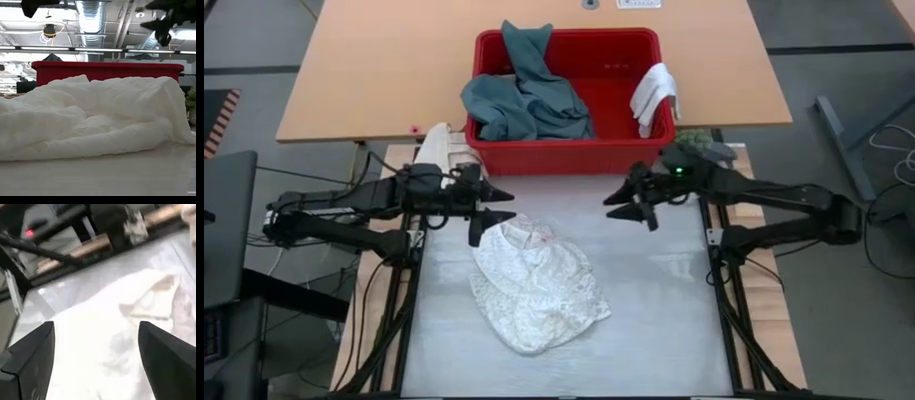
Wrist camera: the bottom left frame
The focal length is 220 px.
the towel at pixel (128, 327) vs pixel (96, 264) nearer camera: The towel at pixel (128, 327)
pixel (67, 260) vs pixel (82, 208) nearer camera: Pixel (67, 260)
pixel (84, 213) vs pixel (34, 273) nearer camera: Pixel (34, 273)
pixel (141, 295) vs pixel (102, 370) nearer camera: Pixel (102, 370)
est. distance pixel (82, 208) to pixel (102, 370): 84.5 centimetres
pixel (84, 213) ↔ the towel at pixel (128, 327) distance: 78.7 centimetres
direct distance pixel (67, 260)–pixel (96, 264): 9.7 centimetres
